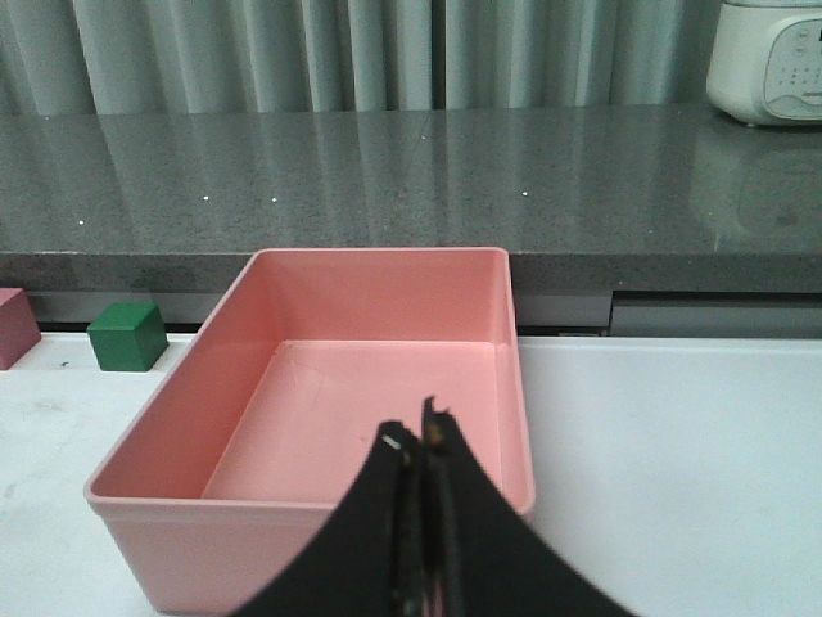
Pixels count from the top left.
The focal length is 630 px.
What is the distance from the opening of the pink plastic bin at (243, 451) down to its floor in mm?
99
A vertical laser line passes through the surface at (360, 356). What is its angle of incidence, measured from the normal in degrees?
0
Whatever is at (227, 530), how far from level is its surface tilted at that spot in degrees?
86
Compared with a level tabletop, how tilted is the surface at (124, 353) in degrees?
90
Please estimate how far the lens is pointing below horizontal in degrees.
31
